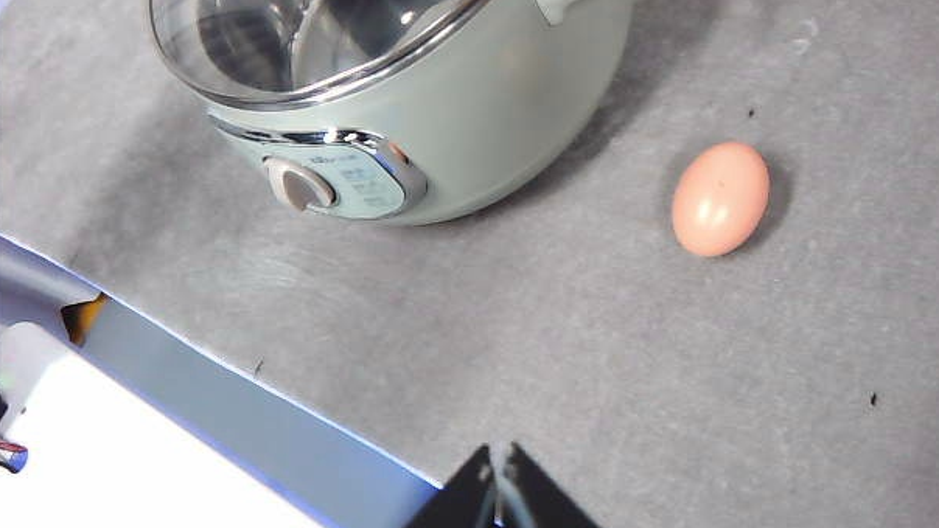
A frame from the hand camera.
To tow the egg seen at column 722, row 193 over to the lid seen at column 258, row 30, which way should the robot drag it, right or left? left
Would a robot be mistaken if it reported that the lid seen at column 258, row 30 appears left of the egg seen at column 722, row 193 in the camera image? no
